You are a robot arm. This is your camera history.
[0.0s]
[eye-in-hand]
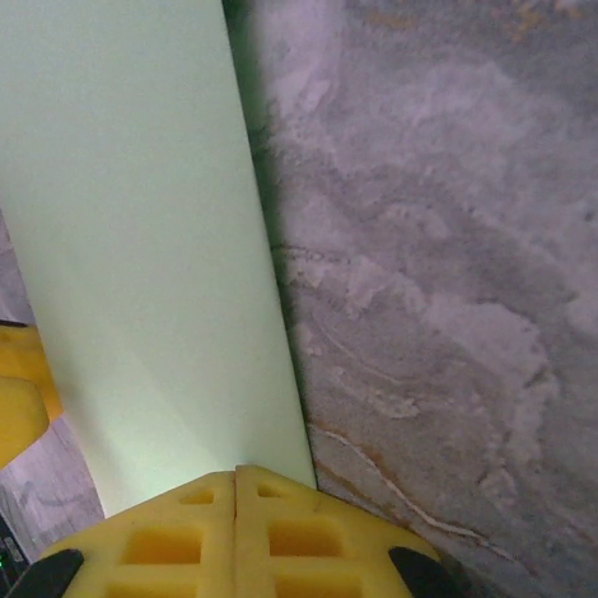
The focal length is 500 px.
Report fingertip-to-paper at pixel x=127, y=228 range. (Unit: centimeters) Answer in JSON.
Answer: {"answer_cm": 5.4}
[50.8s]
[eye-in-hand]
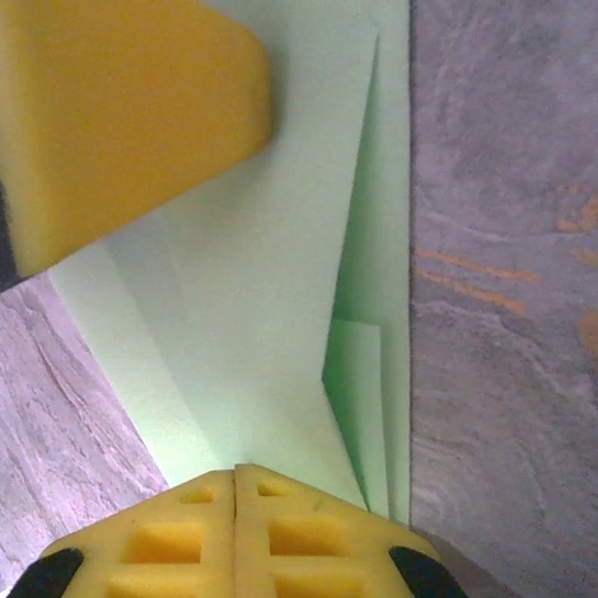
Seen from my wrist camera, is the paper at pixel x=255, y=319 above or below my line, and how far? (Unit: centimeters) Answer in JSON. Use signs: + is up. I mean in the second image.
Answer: {"up_cm": 3.3}
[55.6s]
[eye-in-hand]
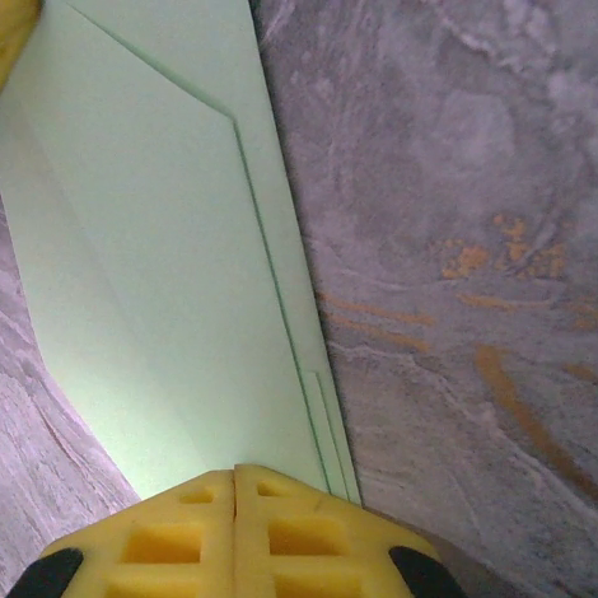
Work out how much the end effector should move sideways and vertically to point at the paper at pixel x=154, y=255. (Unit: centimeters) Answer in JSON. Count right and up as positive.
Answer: {"right_cm": -1.5, "up_cm": 4.0}
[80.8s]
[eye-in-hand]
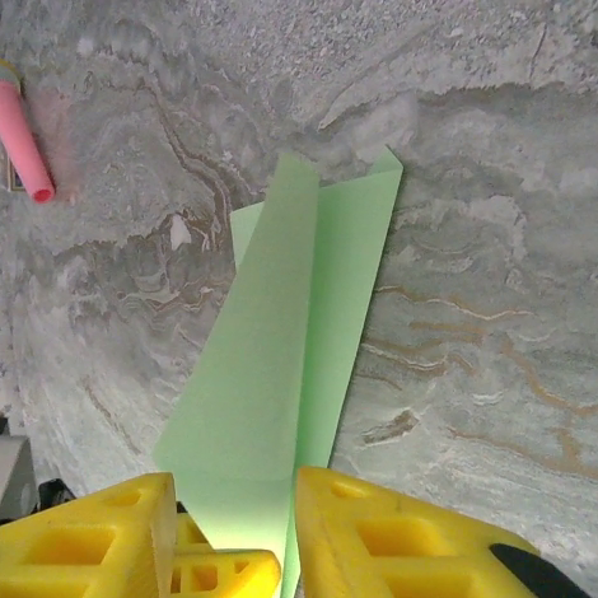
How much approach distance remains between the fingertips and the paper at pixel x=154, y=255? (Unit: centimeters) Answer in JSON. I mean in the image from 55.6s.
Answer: {"answer_cm": 2.0}
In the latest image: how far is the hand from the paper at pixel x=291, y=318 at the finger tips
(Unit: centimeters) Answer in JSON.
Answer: {"answer_cm": 8.8}
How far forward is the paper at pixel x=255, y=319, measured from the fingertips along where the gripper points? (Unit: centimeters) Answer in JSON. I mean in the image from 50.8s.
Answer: {"answer_cm": 0.7}
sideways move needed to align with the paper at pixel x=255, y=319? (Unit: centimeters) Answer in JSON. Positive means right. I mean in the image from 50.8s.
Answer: {"right_cm": 0.3}
